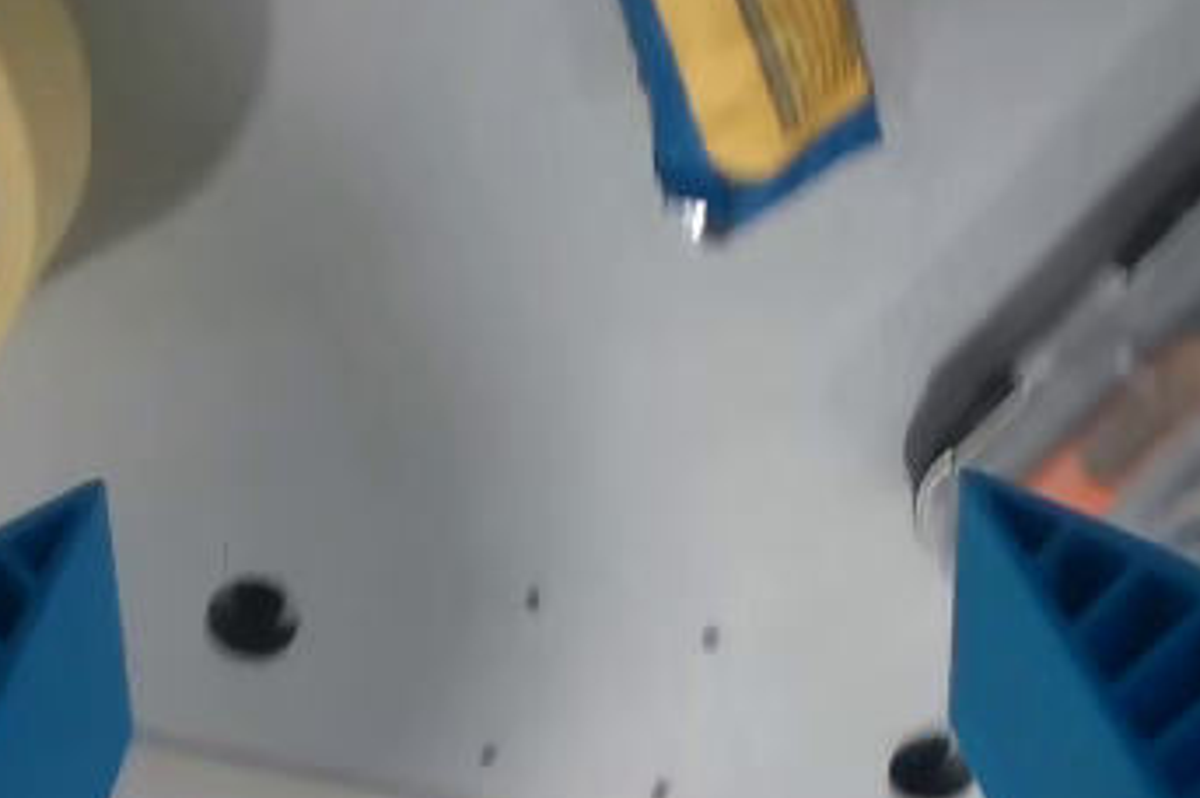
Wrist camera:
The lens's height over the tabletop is 14.5 in.
